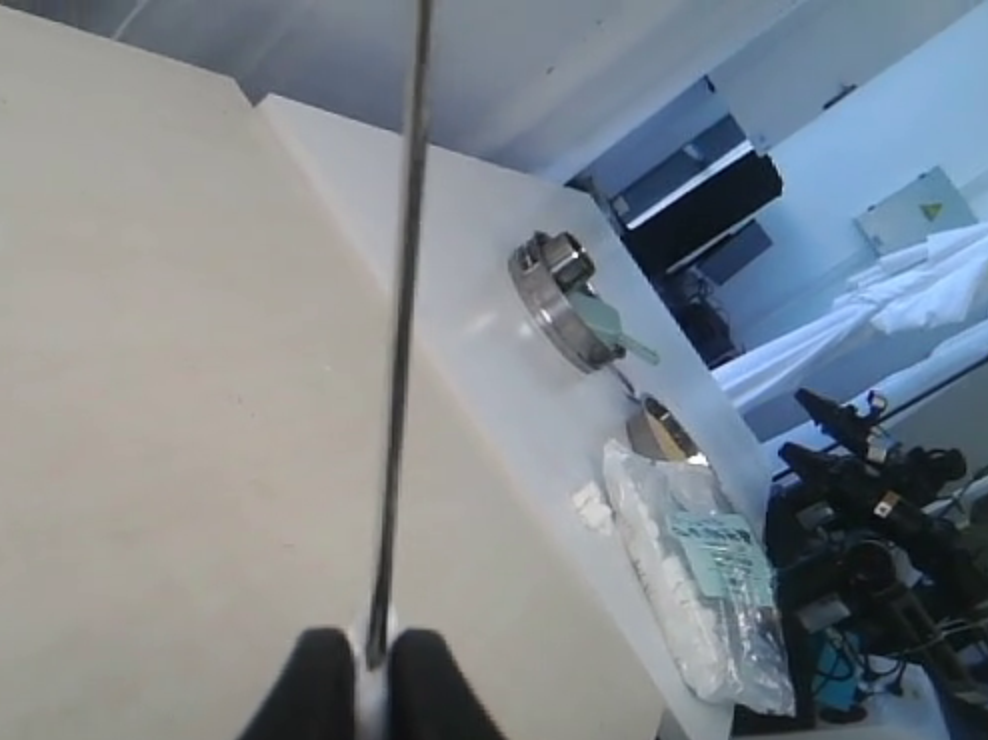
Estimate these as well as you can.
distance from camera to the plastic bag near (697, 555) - 993 millimetres
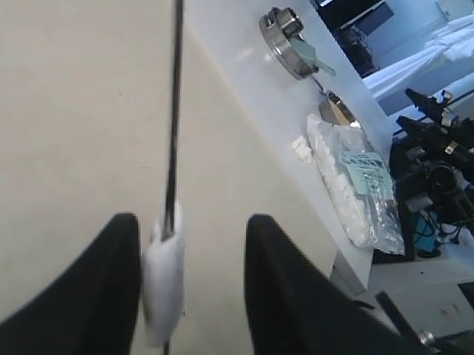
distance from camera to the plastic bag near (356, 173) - 990 millimetres
